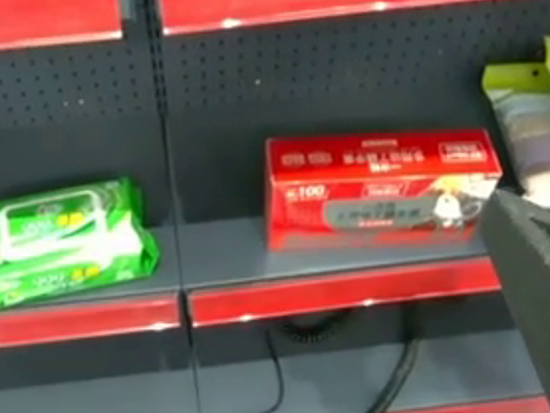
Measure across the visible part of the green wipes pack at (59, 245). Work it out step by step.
Actual size ≈ 9.8 cm
Edges: (48, 194), (69, 291)
Apparent size = √((69 − 48)² + (291 − 194)²) = 99 px
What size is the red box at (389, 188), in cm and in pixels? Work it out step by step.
Actual size ≈ 21.2 cm
Edges: (267, 195), (495, 183)
Apparent size = √((495 − 267)² + (195 − 183)²) = 228 px
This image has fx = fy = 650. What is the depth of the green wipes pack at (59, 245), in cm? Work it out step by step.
Depth = focal length × actual size ÷ apparent size = 650 × 9.8 ÷ 99 = 64.3 cm
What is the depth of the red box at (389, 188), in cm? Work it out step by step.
Depth = focal length × actual size ÷ apparent size = 650 × 21.2 ÷ 228 = 60.4 cm
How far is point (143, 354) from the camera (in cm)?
93.2
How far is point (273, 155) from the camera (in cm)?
60.2
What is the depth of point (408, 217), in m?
0.626
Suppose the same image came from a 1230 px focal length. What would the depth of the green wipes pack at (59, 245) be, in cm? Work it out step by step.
Depth = focal length × actual size ÷ apparent size = 1230 × 9.8 ÷ 99 = 121.8 cm
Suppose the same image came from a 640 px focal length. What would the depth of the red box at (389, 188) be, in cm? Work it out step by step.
Depth = focal length × actual size ÷ apparent size = 640 × 21.2 ÷ 228 = 59.5 cm
